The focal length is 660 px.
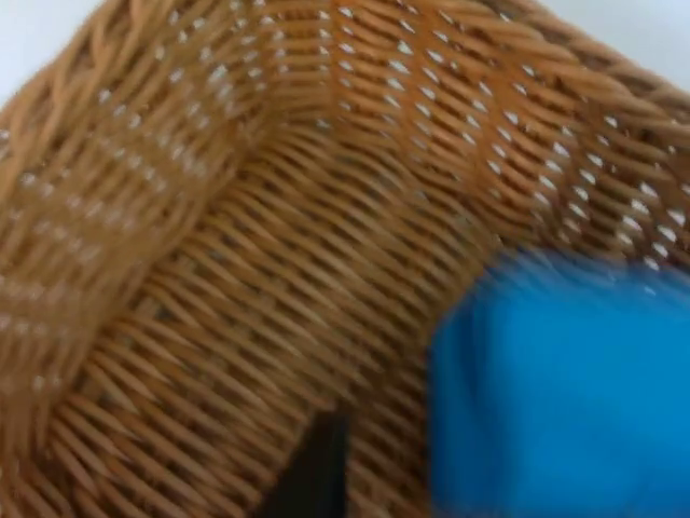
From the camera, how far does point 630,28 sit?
0.779ft

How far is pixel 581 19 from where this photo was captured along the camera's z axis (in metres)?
0.24

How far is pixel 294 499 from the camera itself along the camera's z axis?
85 mm

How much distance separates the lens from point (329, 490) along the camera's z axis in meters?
0.09

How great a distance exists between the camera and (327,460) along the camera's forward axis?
97 mm

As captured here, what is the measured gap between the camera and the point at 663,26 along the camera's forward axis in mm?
240
